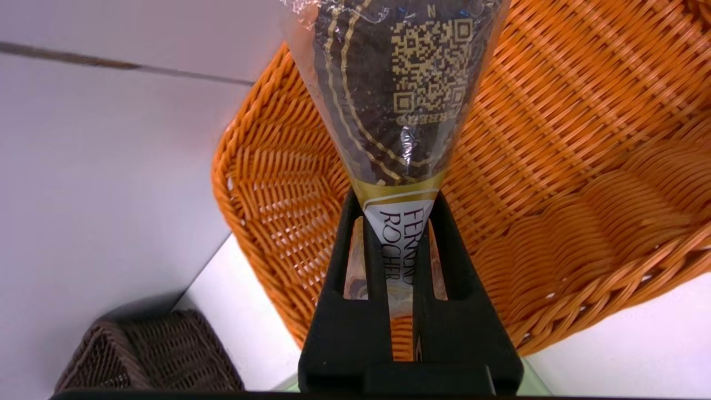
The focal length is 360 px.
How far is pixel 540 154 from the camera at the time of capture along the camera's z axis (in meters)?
0.21

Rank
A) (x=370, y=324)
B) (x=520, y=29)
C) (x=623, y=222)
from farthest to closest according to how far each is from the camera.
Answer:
1. (x=520, y=29)
2. (x=623, y=222)
3. (x=370, y=324)

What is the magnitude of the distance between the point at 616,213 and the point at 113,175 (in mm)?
276

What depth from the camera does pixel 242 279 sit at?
0.40 meters

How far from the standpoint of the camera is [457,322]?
0.07m

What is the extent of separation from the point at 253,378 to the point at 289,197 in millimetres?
260

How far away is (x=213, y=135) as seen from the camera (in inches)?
9.77

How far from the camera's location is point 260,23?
0.19m

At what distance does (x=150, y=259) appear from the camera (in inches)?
13.49

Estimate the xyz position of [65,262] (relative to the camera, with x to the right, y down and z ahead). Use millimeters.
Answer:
(-220, 45, 268)

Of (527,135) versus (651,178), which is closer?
(651,178)

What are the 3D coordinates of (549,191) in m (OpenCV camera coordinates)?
(0.110, -0.006, 0.207)

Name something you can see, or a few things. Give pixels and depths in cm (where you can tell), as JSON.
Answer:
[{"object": "clear Ferrero Rocher chocolate packet", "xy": [397, 94]}, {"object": "orange basket", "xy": [560, 166], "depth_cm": 20.3}]

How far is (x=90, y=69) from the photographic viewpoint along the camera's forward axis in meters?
0.16

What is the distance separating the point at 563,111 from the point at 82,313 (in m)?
0.44

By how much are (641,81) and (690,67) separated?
0.059 ft

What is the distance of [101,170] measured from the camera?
0.698 feet

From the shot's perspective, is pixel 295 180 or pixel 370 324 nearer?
pixel 370 324
